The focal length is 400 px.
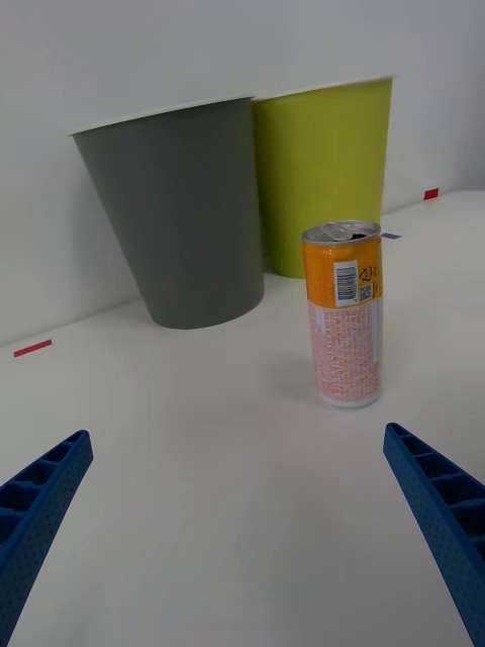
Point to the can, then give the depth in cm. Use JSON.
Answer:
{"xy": [345, 314], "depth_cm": 26.5}

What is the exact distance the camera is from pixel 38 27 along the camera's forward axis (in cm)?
43.9

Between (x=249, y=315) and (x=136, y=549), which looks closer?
(x=136, y=549)

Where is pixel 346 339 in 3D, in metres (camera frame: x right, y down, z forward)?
(0.072, 0.009, 0.273)

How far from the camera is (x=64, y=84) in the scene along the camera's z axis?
0.464 metres

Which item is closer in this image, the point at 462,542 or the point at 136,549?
the point at 462,542

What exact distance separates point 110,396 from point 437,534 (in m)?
0.320

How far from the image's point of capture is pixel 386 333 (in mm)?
391

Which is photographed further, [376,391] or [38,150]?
[38,150]

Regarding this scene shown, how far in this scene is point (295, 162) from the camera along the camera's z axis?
18.54 inches

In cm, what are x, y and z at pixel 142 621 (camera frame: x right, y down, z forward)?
(-4.7, 14.3, 18.9)

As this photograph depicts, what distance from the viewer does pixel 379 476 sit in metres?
0.241

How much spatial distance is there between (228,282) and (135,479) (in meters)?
0.247

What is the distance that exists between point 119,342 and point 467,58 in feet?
2.682

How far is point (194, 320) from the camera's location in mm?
468

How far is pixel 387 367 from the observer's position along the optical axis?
0.341 meters

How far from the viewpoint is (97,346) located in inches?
18.66

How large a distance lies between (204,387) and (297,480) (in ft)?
0.447
